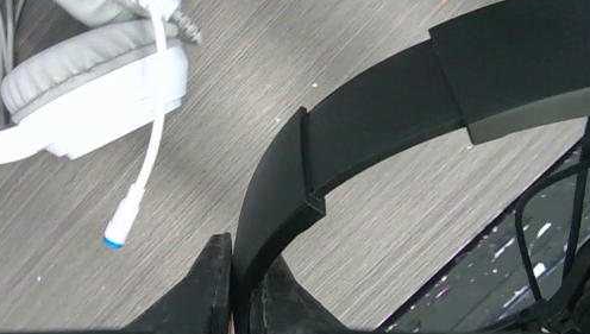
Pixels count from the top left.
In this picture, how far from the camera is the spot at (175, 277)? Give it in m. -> 0.370 m
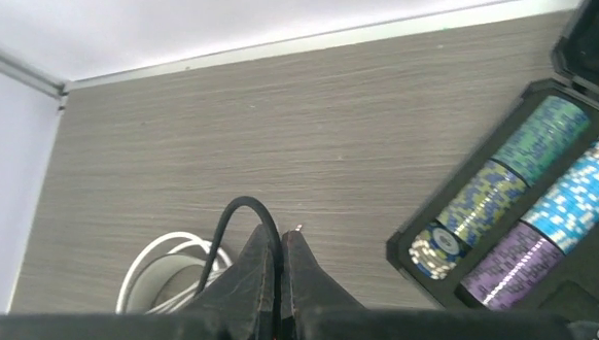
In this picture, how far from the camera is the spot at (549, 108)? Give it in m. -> 0.364 m
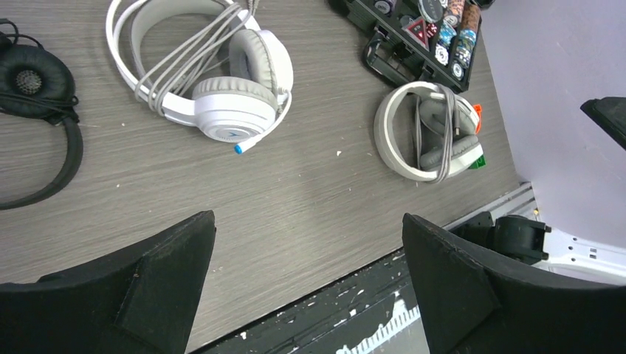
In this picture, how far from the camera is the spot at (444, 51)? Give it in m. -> 0.617 m
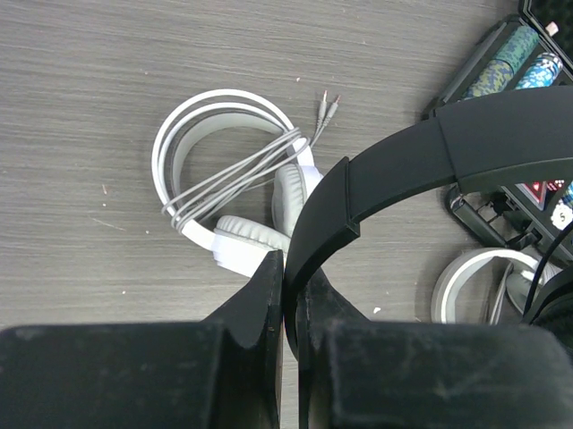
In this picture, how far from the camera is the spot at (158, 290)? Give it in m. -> 0.452 m
